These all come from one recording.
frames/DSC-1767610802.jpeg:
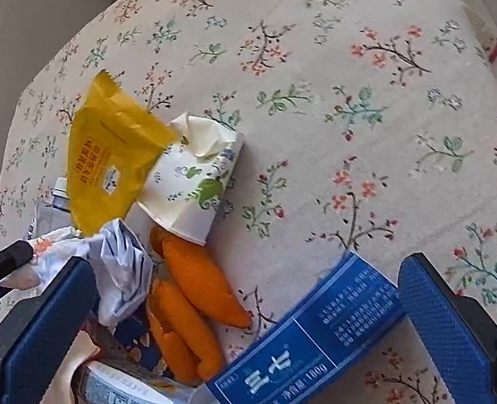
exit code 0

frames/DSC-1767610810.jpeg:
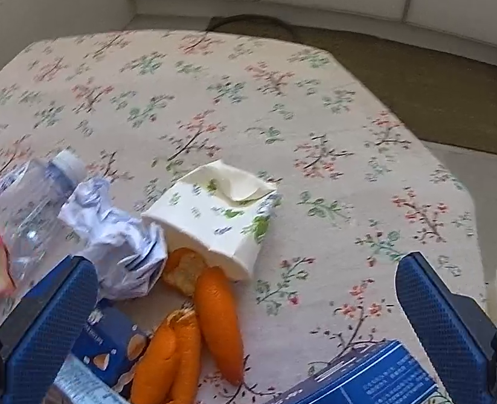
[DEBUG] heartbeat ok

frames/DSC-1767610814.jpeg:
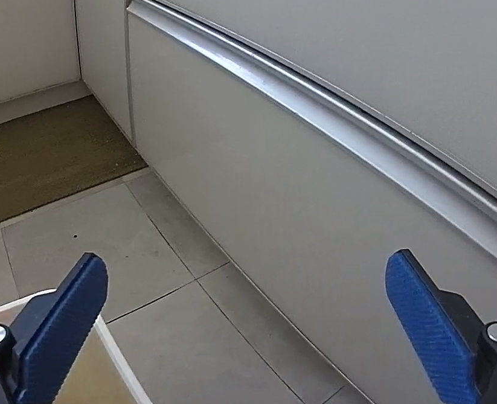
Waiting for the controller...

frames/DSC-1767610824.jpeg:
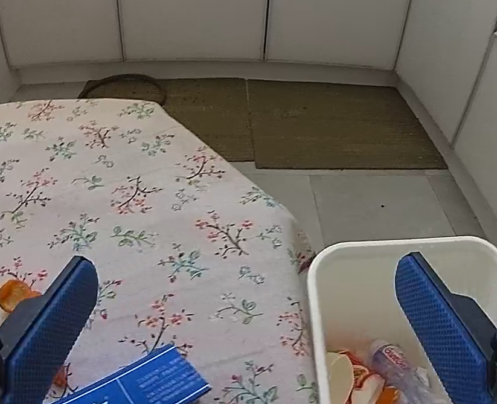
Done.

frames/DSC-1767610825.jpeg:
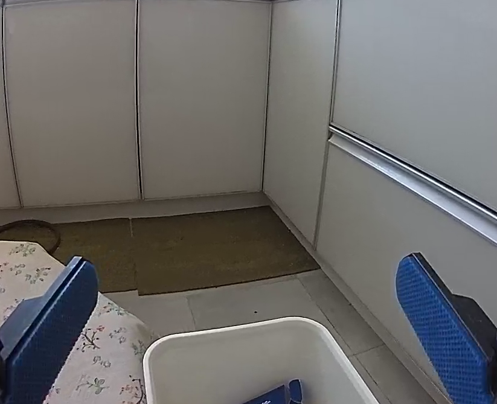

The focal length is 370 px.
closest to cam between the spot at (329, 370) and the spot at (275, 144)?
The spot at (329, 370) sits closer.
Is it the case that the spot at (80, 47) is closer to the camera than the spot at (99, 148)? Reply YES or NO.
YES
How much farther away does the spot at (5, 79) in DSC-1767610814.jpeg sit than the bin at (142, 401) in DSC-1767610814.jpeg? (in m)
Just about 0.551m.
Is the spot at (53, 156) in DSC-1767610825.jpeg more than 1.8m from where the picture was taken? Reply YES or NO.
NO
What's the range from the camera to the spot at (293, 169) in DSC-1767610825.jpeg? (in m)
It's about 1.018m away.
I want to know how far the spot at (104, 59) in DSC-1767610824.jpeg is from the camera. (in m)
Maybe 0.969m.
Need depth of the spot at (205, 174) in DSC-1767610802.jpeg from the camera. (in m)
Approximately 0.246m.
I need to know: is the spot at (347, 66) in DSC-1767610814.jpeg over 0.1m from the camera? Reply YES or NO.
YES
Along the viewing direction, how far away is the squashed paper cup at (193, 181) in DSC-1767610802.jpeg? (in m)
The depth is 0.249m.
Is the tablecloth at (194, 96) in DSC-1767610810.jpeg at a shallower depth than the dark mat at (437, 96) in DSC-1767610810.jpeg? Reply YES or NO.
YES
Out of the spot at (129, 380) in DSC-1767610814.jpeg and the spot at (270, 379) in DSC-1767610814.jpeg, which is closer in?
The spot at (129, 380) in DSC-1767610814.jpeg is nearer the lens.
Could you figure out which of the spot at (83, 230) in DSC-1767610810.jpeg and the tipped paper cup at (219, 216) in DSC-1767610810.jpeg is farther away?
the tipped paper cup at (219, 216) in DSC-1767610810.jpeg
